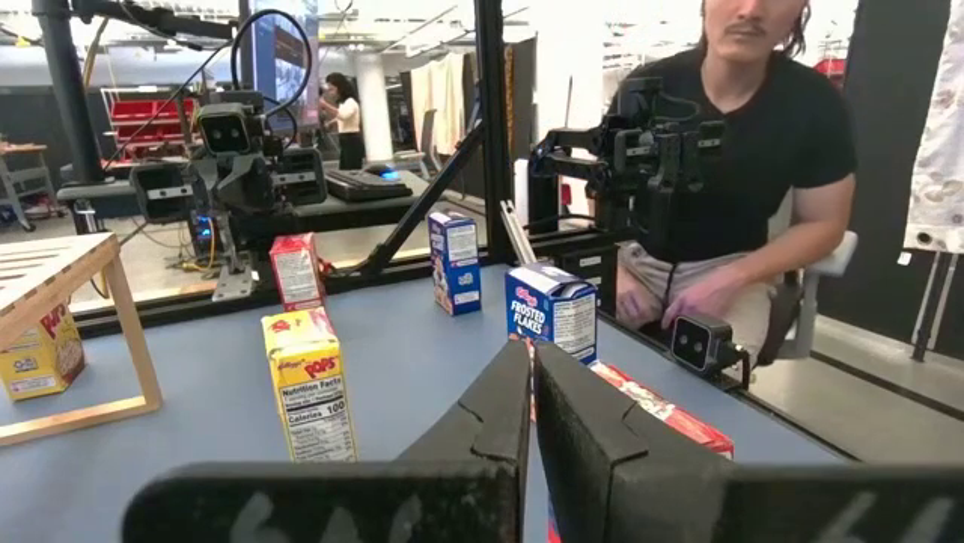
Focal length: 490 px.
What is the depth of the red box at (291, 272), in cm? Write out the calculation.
Actual size ≈ 4.6 cm
Opposite edges: (275, 276), (318, 268)
Size in the image = √((318 - 275)² + (276 - 268)²) = 44 px
Depth = focal length × actual size / size in the image = 490 × 4.6 / 44 = 51.2 cm
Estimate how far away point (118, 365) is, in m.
0.55
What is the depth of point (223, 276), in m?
0.75
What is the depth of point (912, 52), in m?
1.43
